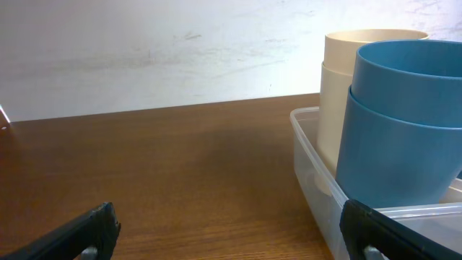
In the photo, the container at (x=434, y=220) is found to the right of the gripper.
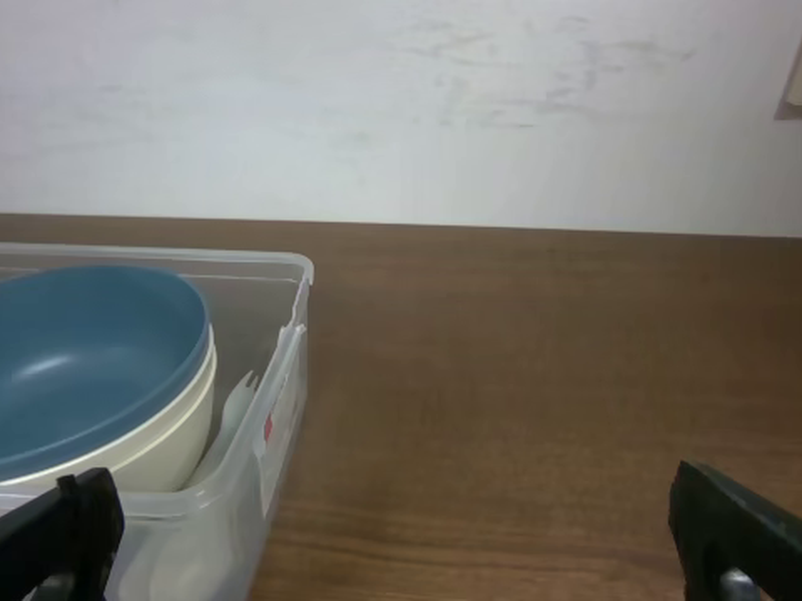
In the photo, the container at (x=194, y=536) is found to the left of the gripper.
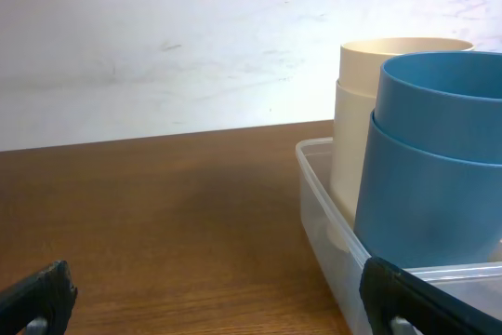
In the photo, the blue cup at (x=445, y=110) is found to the right of the gripper.
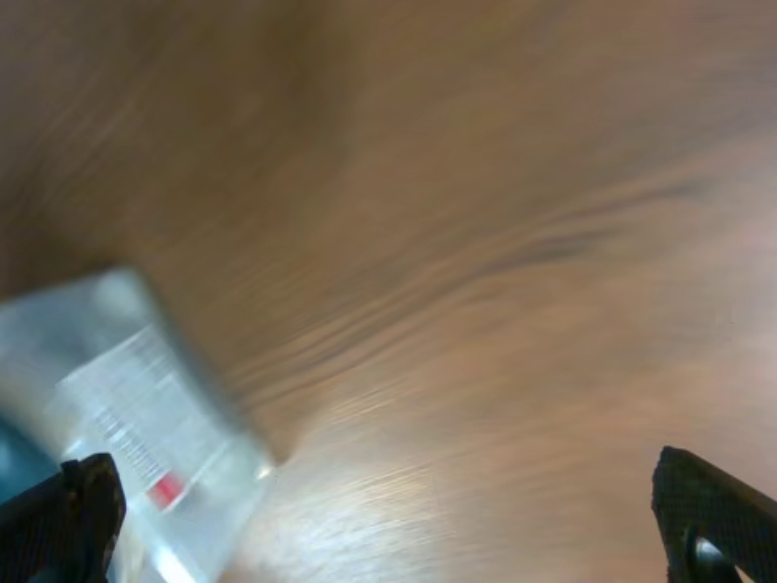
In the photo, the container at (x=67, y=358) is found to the left of the gripper.
